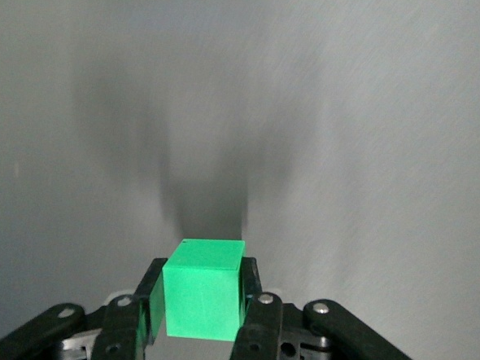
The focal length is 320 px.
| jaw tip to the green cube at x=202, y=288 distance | 1.1 inches. |
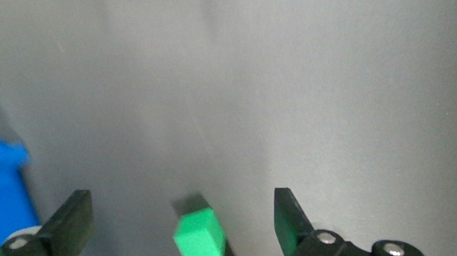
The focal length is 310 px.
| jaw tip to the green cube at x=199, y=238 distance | 4.8 inches. |
